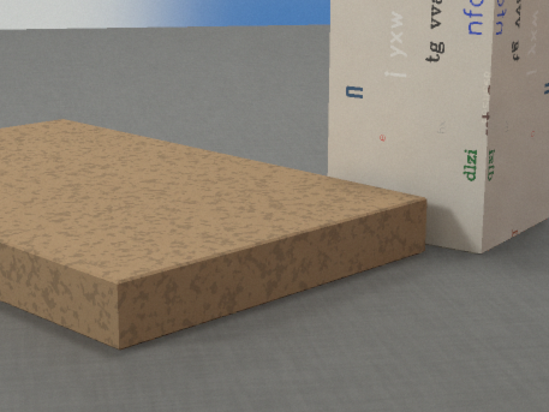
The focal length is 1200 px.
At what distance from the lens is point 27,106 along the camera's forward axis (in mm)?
803

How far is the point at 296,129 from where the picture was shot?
72.8 cm

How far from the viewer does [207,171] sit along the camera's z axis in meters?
0.511

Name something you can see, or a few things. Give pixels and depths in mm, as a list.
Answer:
- box [105,222]: 429 mm

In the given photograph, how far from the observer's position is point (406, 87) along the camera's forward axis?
1.557 feet

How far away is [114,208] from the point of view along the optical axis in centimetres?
44.9

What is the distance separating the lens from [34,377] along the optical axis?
0.348m

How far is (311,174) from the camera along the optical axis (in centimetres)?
50.6
